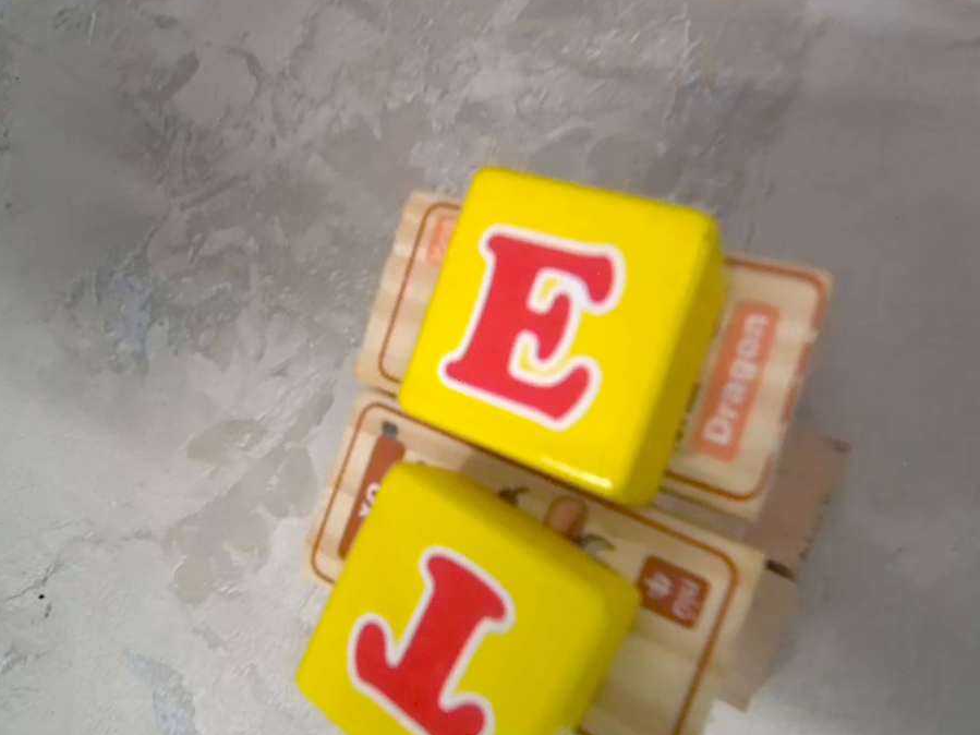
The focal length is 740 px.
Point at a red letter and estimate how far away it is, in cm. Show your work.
Pixel: (412, 670)
Edge pixels: (393, 715), (502, 589)
Span in pixels = sqrt((502 - 393)^2 + (715 - 589)^2) = 167 px
Actual span ≈ 1.8 cm
Depth = focal length * actual span / span in pixels = 740 * 1.8 / 167 = 8.0 cm
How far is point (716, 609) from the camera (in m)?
0.087
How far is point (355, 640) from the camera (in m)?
0.086
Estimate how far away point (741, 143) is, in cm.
16.3
